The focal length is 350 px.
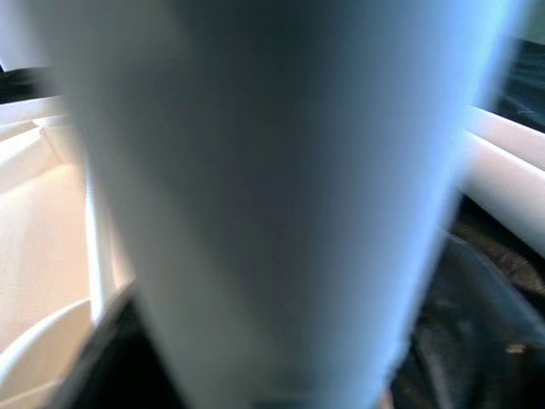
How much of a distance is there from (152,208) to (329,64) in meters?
0.037

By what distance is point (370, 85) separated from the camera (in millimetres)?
51

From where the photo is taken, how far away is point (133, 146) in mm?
59

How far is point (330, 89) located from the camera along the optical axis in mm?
49

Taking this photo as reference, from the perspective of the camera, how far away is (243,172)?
0.051m

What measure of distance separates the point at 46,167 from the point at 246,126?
8.80 inches

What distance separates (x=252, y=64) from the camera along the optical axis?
0.048m

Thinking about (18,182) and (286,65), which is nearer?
(286,65)

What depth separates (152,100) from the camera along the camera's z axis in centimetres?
5.5

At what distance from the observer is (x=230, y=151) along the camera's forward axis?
0.051 metres

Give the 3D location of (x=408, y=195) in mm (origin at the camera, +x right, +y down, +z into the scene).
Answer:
(24, -1, 61)

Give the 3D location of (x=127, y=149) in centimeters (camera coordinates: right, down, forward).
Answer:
(-2.6, -0.9, 6.1)

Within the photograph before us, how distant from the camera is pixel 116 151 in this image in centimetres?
6.5

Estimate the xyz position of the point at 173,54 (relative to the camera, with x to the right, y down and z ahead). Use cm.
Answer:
(-1.5, -2.2, 5.1)

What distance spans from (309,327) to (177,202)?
0.030 m

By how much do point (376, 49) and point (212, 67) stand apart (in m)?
0.024

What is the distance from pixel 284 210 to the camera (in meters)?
0.052

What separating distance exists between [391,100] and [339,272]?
2.8 cm

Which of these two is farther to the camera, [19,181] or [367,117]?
[19,181]

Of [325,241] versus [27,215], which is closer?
[325,241]

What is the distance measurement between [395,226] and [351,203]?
0.012 meters
